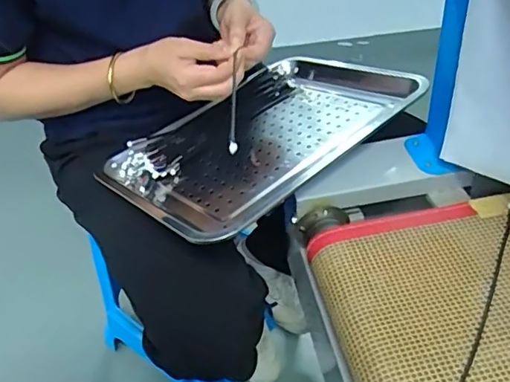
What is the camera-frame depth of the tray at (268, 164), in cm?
70.4
